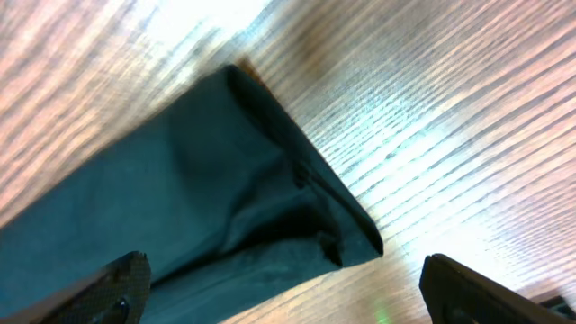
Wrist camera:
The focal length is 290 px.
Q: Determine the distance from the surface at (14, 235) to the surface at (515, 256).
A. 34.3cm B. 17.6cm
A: A
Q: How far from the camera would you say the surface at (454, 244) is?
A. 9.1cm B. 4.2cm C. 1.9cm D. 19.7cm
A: D
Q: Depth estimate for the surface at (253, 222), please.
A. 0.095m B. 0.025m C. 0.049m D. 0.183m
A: D
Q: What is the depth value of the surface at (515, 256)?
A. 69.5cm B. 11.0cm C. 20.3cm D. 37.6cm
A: C
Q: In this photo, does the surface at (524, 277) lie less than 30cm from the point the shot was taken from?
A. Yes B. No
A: A
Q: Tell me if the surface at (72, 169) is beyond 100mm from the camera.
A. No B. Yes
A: B
